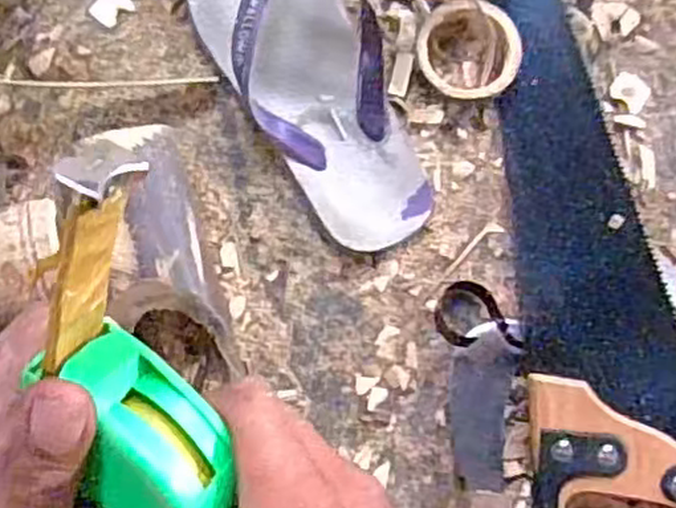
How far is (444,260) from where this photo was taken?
0.540 metres

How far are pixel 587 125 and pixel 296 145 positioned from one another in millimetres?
197

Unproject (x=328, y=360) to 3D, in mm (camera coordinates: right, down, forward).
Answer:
(-7, 69, 527)

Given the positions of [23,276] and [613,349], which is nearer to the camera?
[23,276]

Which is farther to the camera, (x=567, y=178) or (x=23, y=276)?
(x=567, y=178)

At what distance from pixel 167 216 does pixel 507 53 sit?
24.6cm

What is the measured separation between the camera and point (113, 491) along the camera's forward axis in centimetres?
23.1

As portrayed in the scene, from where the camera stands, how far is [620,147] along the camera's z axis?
55.6 cm

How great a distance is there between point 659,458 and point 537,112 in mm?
232

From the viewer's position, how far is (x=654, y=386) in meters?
0.526

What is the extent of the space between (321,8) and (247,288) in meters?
0.189

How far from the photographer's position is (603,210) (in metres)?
0.545

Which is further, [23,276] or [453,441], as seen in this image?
[453,441]

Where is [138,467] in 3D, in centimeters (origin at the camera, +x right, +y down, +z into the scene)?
(-5.7, 6.1, 22.6)

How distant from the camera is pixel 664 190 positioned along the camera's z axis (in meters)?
0.562

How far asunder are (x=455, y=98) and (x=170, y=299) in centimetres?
23.1

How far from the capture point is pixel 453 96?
1.770ft

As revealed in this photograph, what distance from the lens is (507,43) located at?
1.751 feet

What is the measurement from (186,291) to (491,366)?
0.671ft

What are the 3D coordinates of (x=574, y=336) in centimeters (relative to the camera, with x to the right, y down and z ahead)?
(15.3, 5.3, 54.1)

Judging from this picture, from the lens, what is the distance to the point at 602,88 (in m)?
0.557
